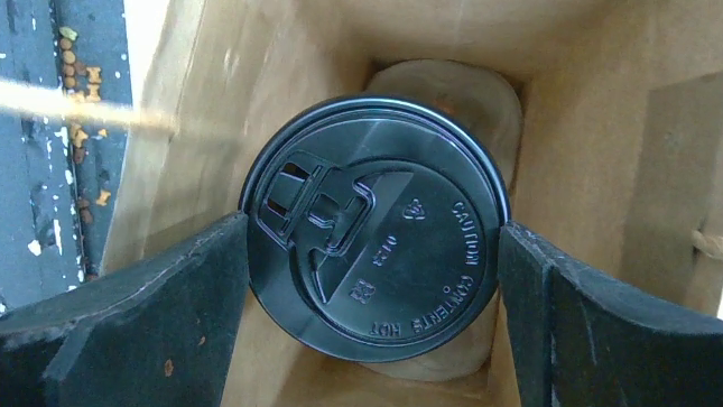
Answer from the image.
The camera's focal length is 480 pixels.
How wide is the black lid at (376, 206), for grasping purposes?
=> 7.6 cm
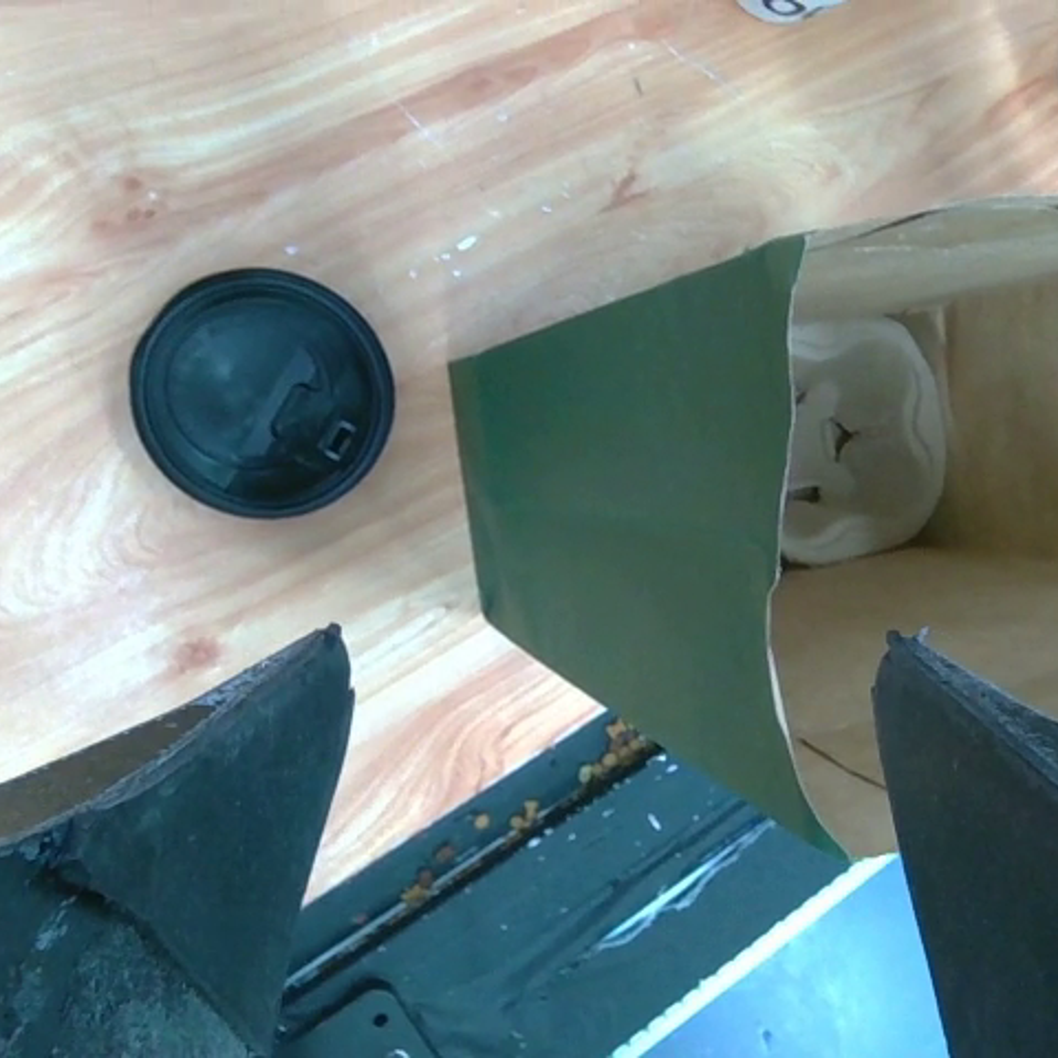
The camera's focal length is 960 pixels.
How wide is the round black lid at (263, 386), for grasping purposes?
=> 9.0 cm
